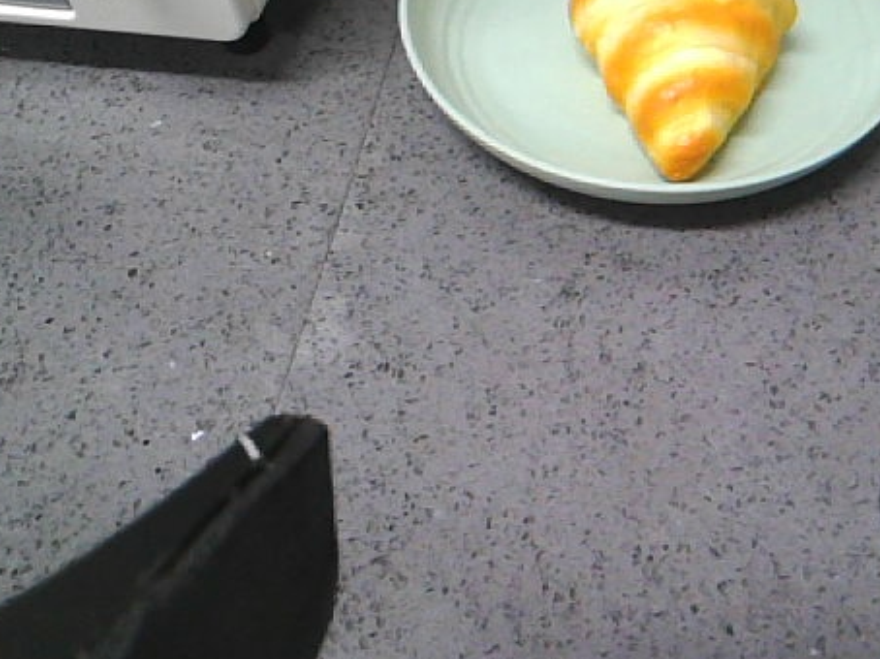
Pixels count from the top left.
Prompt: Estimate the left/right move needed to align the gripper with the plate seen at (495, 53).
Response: Left: 4.1 cm

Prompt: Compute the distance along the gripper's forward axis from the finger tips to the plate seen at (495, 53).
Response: 27.8 cm

